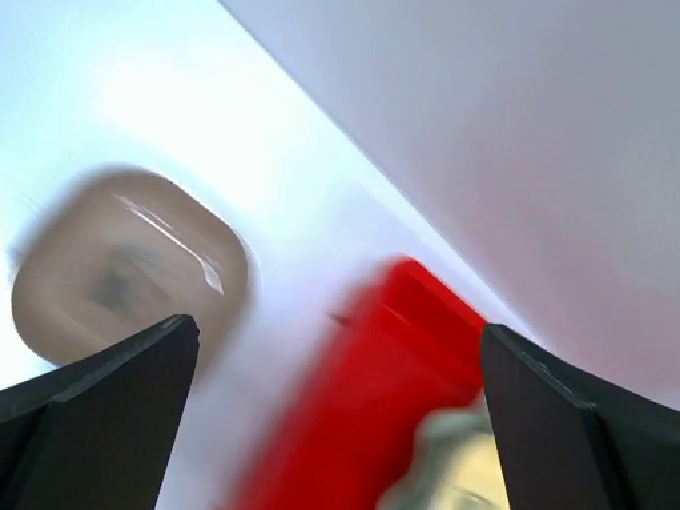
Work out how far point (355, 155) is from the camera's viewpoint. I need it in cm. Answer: Roughly 48.3 cm.
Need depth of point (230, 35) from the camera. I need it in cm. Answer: Somewhere near 44.0 cm.
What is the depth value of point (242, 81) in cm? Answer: About 44.1 cm.
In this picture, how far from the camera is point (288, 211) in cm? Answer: Roughly 44.7 cm.
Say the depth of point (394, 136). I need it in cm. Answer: I'd estimate 43.9 cm.
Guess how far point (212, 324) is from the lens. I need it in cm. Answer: Point (212, 324) sits about 39.9 cm away.
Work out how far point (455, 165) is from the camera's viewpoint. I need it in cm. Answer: Close to 42.3 cm.
